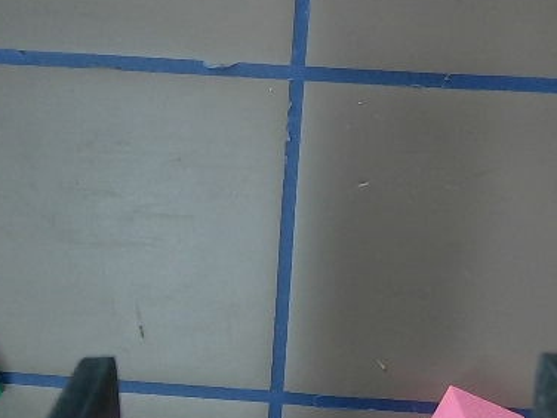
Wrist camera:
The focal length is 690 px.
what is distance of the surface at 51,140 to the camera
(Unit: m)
0.480 m

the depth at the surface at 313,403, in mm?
513 mm

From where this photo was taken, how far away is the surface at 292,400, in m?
0.513 m

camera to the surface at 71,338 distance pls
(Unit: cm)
51.1 cm

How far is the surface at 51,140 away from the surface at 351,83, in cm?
21.1 cm

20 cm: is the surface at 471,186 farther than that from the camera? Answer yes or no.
yes

